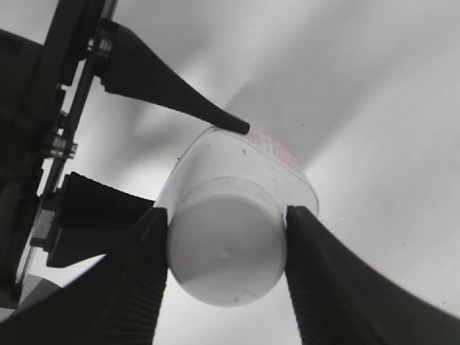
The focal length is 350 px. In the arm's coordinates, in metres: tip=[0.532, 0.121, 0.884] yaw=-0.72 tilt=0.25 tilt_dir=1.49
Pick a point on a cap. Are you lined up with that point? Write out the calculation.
Cap: pixel (226, 248)
Where the gripper would land: (228, 233)
Offset right in the image ~ 0.002 m
Offset up in the image ~ 0.001 m
Image right, in the arm's axes = (cos(yaw), sin(yaw)) = (cos(-0.72), sin(-0.72)) = (0.752, -0.659)
Image up, in the arm's axes = (-sin(yaw), cos(yaw)) = (0.659, 0.752)
Move = offset right * image right + offset up * image up = 0.002 * (0.752, -0.659) + 0.001 * (0.659, 0.752) = (0.002, -0.001) m
New position = tip + move = (0.532, 0.121) + (0.002, -0.001) = (0.534, 0.120) m
Distance to move = sqrt(0.002**2 + (-0.001)**2) = 0.002 m
Lined up (within 0.02 m)? 0.002 < 0.02, so yes
